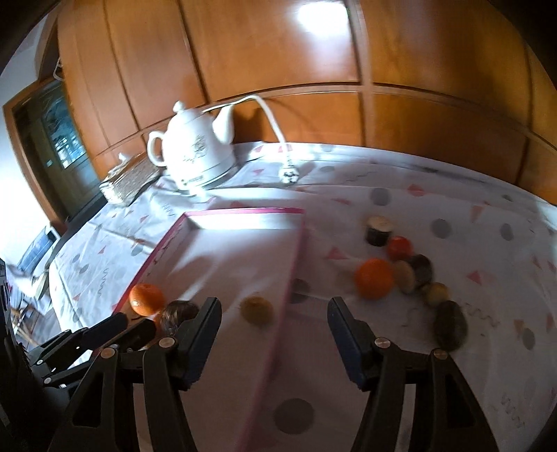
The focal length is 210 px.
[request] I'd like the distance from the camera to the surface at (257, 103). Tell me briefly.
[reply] The depth is 16.2 inches.
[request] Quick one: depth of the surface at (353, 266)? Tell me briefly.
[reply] Estimated at 8.6 inches.
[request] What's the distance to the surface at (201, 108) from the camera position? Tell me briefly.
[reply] Approximately 18.4 inches.
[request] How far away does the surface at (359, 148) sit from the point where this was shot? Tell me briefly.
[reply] Looks like 14.5 inches.
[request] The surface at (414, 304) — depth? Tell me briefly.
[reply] It's 6.7 inches away.
